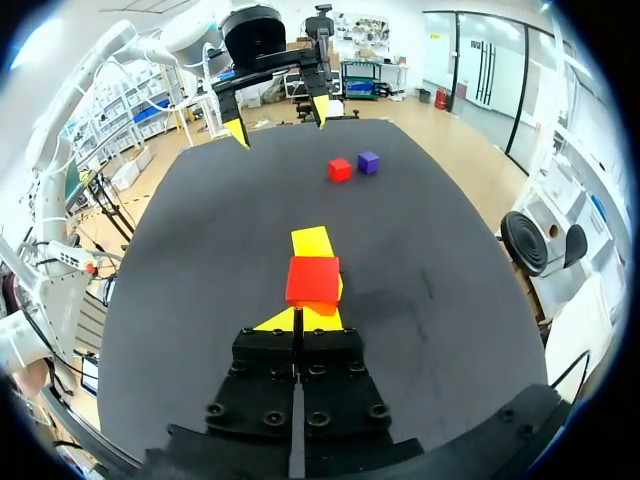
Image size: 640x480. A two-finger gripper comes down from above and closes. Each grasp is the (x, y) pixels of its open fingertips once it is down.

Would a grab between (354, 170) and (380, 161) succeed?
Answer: Yes

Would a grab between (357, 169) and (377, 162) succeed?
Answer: Yes

